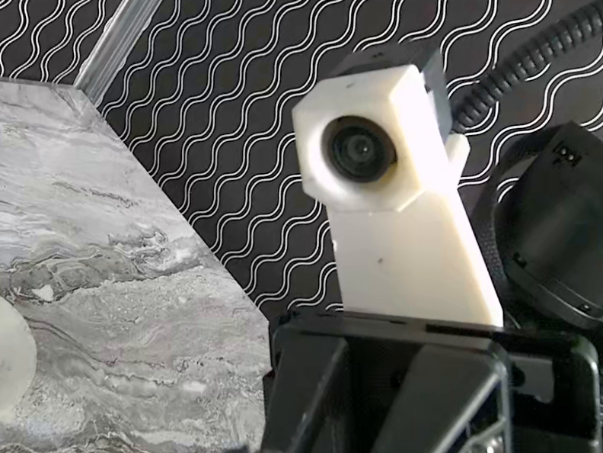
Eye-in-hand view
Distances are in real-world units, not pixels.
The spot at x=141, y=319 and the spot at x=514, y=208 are 444 mm apart.
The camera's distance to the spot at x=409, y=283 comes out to 158 mm.
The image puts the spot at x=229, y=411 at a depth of 560 mm.
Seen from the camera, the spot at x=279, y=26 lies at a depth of 709 mm.
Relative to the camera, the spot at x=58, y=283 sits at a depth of 502 mm.
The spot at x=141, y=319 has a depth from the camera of 555 mm.
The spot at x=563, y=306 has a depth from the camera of 198 mm.
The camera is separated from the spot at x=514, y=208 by 209 mm.
